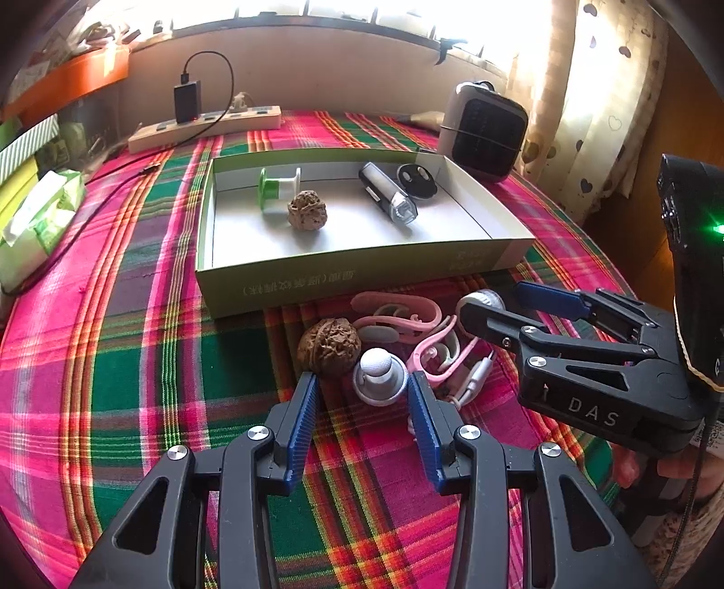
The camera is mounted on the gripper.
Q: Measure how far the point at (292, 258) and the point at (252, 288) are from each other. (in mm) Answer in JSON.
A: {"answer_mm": 26}
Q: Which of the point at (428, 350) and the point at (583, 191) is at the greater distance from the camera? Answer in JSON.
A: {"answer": "point at (583, 191)"}
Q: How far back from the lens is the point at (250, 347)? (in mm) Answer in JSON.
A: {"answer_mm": 134}
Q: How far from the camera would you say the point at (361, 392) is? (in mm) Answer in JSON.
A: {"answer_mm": 116}
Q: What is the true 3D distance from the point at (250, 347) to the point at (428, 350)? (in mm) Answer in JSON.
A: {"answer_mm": 90}
